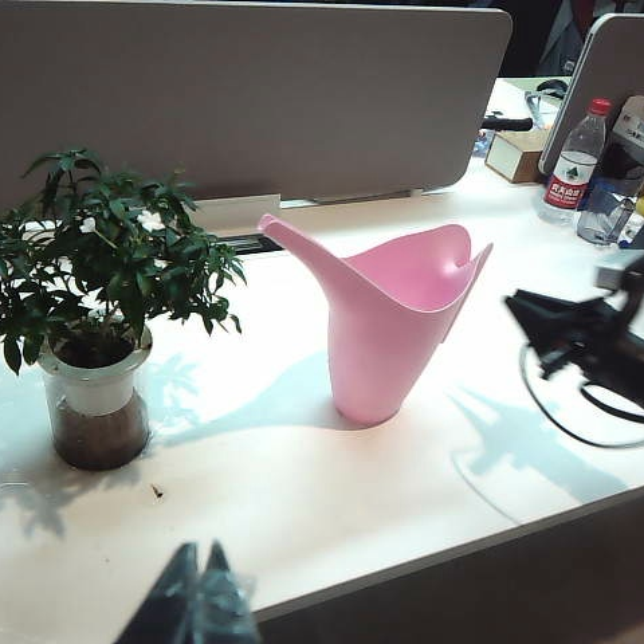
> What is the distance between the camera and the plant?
About 0.479 m.
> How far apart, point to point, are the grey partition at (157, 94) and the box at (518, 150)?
About 0.829 m.
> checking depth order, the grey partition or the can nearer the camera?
The can.
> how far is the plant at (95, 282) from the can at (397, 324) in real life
About 0.290 m.
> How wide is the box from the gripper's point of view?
About 0.119 m.
